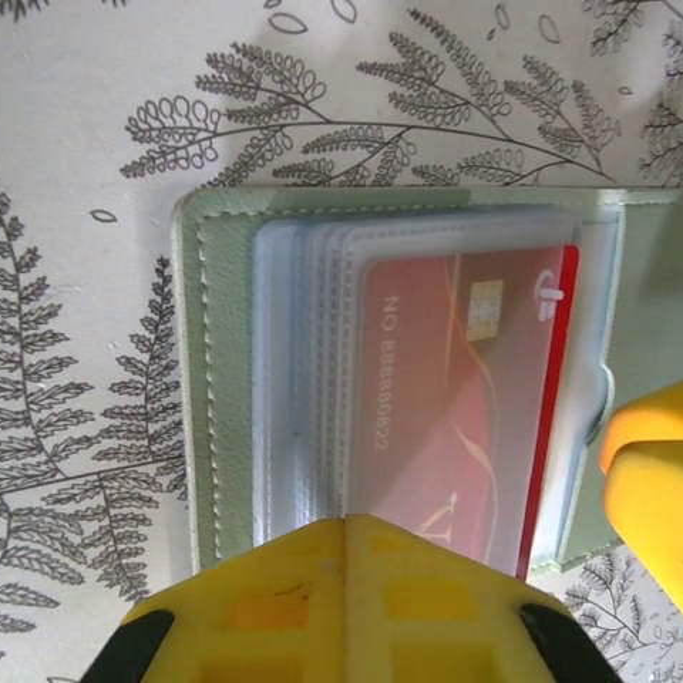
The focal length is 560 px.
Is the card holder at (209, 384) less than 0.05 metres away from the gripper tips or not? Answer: Yes.
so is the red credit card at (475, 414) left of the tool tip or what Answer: No.
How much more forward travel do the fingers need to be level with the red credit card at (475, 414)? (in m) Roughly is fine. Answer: 0.02 metres.
